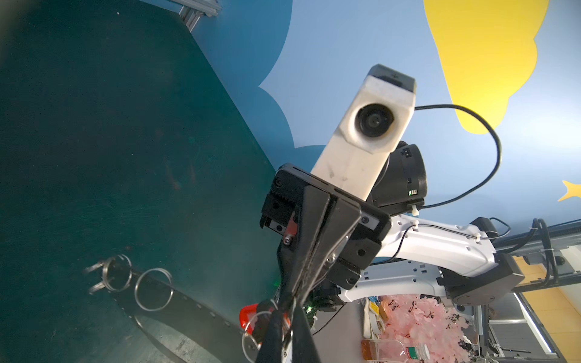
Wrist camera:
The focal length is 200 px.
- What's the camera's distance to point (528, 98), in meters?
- Around 0.447 m.
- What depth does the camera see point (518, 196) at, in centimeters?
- That's 53.6 cm.
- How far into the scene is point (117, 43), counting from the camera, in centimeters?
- It's 39.5 cm away.
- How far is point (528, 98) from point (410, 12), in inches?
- About 12.2 in.
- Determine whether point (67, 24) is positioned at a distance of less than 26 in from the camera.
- Yes
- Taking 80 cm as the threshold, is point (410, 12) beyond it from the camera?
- No
